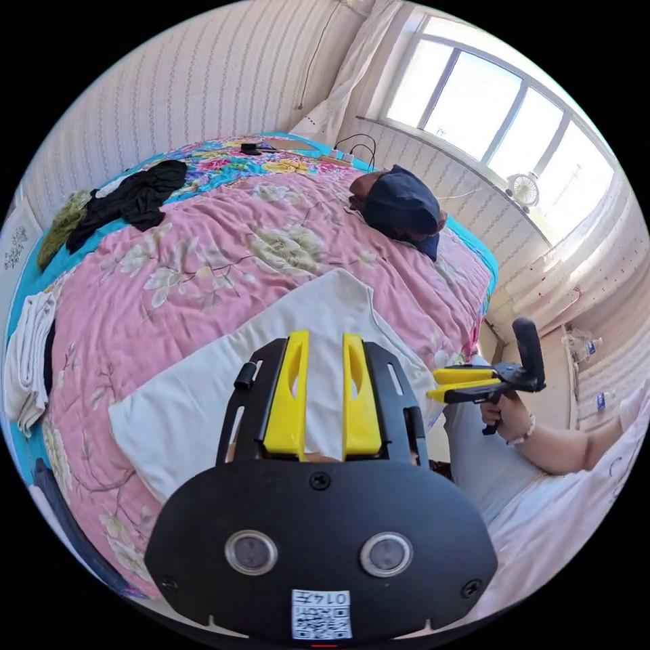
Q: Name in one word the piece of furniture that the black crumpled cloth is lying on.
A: bed
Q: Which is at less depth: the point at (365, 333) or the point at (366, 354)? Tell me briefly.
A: The point at (366, 354) is closer to the camera.
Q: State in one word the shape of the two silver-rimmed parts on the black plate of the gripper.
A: round
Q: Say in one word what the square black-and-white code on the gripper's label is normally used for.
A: scanning
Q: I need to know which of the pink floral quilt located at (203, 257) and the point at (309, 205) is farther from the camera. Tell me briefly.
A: The point at (309, 205) is farther.
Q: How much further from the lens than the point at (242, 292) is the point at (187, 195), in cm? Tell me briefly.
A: By about 11.4 centimetres.
